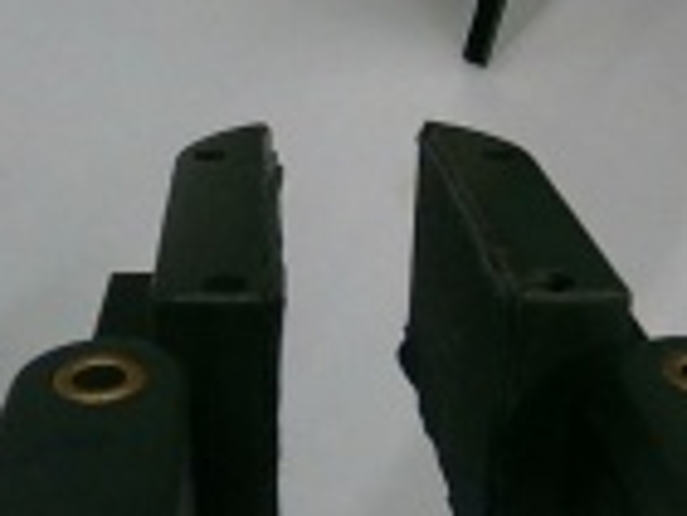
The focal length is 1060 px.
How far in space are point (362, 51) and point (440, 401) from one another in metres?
0.115

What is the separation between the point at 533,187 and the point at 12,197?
0.099m

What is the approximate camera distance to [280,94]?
0.192 metres

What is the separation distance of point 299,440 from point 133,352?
8.4 cm

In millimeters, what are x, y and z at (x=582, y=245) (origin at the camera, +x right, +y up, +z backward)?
(19, 1, -88)

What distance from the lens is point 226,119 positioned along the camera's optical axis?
0.186m

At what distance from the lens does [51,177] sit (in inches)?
6.74

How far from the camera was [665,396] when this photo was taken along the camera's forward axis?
75 mm

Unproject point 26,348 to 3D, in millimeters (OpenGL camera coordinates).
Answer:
(-48, -14, -156)

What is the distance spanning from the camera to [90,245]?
0.547 feet

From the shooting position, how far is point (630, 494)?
2.89 inches

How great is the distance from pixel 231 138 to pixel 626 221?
0.106 meters

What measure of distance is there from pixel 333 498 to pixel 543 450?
7.7 centimetres

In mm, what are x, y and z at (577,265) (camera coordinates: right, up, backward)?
(18, -1, -85)

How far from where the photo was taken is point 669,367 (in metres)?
0.078

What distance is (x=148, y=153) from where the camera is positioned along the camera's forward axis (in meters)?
0.178

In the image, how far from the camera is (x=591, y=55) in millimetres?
217
